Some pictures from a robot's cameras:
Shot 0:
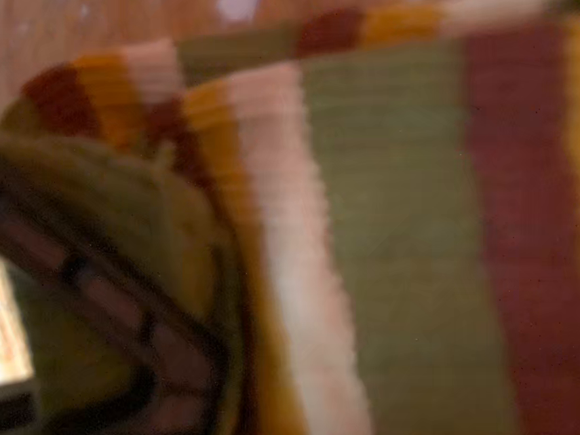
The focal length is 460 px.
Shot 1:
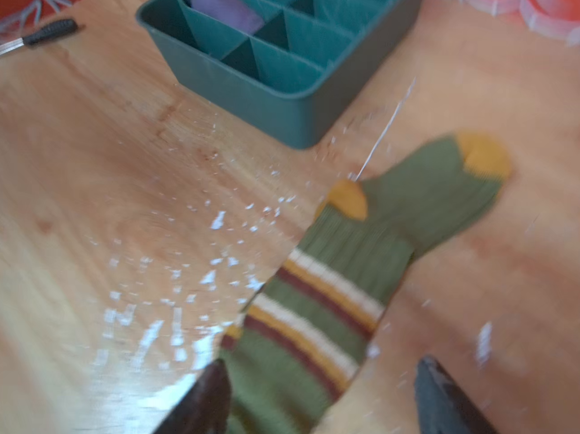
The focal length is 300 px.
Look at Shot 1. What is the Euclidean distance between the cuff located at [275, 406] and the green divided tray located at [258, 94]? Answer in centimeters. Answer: 24.4
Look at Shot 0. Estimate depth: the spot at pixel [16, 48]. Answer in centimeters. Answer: 8.6
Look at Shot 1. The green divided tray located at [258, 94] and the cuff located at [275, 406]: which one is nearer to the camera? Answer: cuff
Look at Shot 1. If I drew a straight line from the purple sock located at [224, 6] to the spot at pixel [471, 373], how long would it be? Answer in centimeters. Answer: 42.8
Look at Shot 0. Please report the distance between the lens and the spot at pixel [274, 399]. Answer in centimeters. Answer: 7.9
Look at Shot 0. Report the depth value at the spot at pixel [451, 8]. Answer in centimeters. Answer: 6.6
